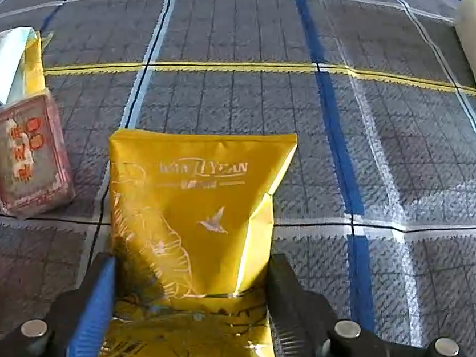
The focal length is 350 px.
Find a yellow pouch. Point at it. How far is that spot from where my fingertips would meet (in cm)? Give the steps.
Where the fingertips would meet: at (191, 264), depth ≈ 12.9 cm
Yellow pouch: at (190, 202), depth ≈ 11.5 cm
Ahead = object depth − fingertip depth = 11.5 − 12.9 = -1.4 cm
Right of the fingertips ≈ 0.0 cm
Down from the fingertips ≈ -2.5 cm
Distance = √(ahead² + right² + down²) = √((-1.4)² + 0.0² + (-2.5)²) = 2.9 cm
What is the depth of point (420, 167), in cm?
14.6
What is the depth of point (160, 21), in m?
0.242
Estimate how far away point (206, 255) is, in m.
0.104
